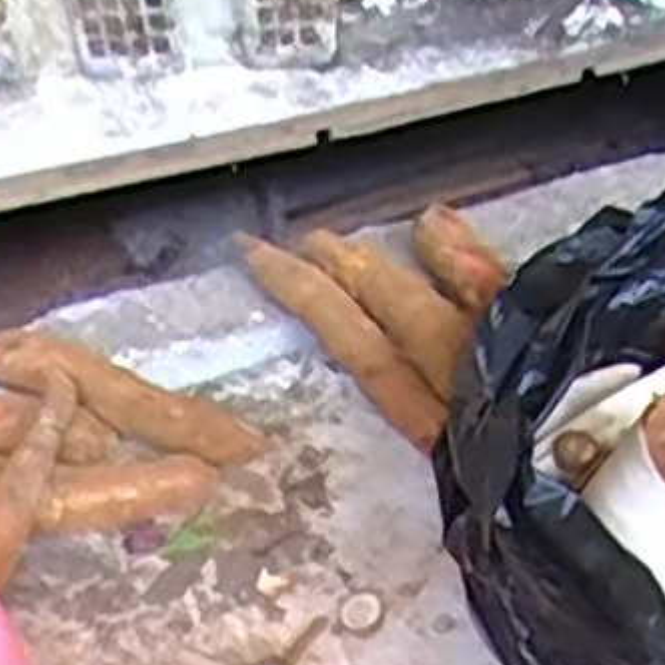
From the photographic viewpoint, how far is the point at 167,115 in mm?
966

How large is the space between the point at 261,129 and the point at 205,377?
22.4 cm

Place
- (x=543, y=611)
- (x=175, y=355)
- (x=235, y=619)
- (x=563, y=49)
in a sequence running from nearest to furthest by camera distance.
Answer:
(x=543, y=611) → (x=235, y=619) → (x=175, y=355) → (x=563, y=49)

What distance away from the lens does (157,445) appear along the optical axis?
2.437ft

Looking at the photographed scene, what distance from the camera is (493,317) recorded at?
2.016 feet

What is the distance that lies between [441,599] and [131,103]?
485 mm

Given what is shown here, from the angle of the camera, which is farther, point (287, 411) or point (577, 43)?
point (577, 43)

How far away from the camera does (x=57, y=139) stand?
0.944 meters

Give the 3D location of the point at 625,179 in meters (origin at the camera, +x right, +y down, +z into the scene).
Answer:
(0.201, -0.105, 0.907)

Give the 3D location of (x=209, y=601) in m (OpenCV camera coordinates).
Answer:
(-0.061, 0.134, 0.666)

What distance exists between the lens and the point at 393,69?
992 mm

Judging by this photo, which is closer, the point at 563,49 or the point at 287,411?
the point at 287,411

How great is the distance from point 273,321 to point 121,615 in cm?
22.8

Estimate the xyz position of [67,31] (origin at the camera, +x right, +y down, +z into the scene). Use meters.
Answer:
(-0.187, -0.213, 0.980)

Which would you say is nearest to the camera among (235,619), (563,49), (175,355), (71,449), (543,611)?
(543,611)

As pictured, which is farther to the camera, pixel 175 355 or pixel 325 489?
pixel 175 355

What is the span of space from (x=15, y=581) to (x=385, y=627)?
0.190 meters

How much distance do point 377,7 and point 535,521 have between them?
646 millimetres

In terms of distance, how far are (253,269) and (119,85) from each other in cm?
24.0

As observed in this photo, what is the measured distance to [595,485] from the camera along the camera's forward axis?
1.805ft

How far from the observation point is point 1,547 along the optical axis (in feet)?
2.196

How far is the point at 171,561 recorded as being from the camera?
690mm

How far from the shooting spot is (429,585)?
0.657m
